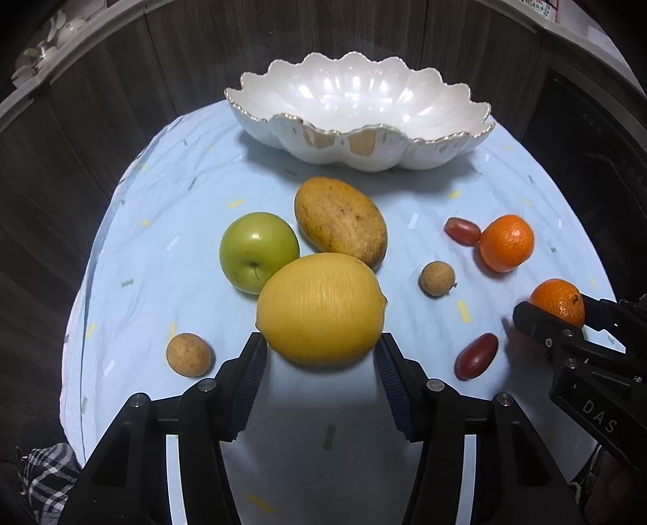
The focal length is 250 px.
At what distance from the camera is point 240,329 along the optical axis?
0.141 meters

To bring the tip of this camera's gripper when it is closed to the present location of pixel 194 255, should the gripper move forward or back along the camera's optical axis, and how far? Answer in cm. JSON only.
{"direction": "forward", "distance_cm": 3.8}

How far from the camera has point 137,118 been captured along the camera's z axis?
397mm

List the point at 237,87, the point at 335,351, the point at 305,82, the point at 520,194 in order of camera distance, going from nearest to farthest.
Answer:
the point at 335,351
the point at 520,194
the point at 305,82
the point at 237,87

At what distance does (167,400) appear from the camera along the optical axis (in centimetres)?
6.9

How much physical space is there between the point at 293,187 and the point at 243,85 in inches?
6.24

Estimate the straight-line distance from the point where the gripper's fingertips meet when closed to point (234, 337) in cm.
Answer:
5.1

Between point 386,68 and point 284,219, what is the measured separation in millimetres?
296

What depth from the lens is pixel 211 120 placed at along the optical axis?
28.2cm

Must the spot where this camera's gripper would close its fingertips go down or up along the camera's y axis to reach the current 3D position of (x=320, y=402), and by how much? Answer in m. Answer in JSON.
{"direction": "down", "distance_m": 0.032}

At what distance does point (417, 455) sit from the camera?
0.099m

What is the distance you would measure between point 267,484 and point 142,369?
4.18 inches

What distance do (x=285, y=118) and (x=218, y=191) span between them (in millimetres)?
98

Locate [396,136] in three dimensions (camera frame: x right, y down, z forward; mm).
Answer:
(47, -86, 133)

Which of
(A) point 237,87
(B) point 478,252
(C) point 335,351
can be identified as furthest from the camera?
(A) point 237,87

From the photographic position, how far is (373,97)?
0.278m

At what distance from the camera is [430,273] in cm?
13.9

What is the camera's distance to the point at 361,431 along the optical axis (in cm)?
10.9

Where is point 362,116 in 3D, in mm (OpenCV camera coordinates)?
(51, -195, 259)

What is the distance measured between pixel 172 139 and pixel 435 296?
0.365 m

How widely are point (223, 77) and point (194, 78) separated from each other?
66 mm

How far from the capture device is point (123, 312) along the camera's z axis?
0.144m

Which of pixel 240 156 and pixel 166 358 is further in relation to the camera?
pixel 240 156

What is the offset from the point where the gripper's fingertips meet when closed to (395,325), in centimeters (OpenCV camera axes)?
(4.4, -0.5, 0.8)

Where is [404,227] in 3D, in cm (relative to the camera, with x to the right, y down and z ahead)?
(6.2, -3.5, 17.4)

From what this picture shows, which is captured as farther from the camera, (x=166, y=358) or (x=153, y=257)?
(x=153, y=257)

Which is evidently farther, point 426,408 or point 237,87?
point 237,87
